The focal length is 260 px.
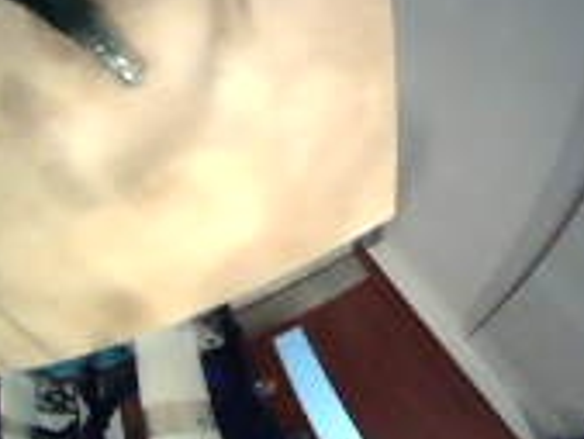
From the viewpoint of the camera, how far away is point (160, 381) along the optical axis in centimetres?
29.2

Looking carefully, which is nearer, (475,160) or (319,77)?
(319,77)

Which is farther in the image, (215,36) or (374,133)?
(374,133)

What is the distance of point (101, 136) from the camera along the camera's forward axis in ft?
0.458

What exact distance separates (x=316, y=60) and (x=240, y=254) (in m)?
0.189

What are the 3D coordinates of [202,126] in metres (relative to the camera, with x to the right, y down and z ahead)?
(-0.062, -0.061, 0.162)

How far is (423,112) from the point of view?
75.9 centimetres

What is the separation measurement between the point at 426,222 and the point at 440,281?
0.355 m

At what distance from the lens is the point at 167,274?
0.242 meters

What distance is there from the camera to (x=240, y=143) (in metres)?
0.181

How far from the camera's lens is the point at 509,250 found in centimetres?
66.8

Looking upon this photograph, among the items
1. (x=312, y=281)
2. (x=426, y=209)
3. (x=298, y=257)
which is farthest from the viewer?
(x=312, y=281)

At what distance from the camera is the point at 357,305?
1.553 metres

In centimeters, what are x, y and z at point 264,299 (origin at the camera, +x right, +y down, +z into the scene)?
(-18.7, 53.8, 174.5)

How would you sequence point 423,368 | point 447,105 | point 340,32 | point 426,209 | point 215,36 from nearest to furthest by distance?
point 215,36 < point 340,32 < point 447,105 < point 426,209 < point 423,368

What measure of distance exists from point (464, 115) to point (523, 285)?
1.931 feet

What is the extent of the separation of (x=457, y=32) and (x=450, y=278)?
102.4cm

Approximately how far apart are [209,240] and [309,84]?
0.158 m

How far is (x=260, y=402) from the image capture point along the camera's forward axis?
70.7cm

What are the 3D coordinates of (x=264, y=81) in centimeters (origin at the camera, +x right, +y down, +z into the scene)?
(-2.0, -9.1, 15.7)

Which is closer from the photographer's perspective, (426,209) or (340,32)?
(340,32)

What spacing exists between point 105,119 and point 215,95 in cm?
7.4

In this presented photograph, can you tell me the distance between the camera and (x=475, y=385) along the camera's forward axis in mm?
991
